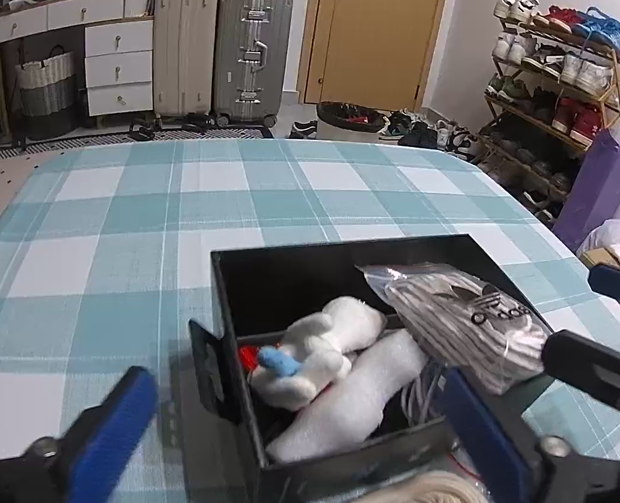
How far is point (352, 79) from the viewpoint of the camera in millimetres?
2312

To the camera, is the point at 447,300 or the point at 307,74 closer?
the point at 447,300

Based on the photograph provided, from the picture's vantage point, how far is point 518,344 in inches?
5.58

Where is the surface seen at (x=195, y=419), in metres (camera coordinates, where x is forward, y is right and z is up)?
(0.186, -0.065, -0.095)

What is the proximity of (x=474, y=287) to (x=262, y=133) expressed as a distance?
1718 mm

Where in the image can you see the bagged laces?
[465,323]

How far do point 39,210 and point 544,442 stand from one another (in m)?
0.44

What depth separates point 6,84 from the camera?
1359mm

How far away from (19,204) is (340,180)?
1.281 ft

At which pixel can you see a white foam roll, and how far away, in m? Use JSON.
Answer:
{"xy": [351, 407], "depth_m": 0.152}

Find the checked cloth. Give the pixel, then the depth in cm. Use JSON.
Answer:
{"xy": [93, 251], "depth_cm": 28.3}

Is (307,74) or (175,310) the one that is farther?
(307,74)

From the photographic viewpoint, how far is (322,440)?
14.3 centimetres

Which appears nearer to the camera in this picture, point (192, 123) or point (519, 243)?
point (519, 243)

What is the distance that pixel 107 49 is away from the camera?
1388mm

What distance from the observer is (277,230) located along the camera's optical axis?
1.140ft

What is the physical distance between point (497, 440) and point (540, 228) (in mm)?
485

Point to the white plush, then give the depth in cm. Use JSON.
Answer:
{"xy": [333, 338], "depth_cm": 18.1}

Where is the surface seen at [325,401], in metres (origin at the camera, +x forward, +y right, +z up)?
(0.155, 0.007, -0.067)

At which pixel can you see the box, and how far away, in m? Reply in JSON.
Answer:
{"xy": [339, 458], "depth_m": 0.116}

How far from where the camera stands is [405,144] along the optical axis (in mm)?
1878

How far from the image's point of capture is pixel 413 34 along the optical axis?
2163 mm
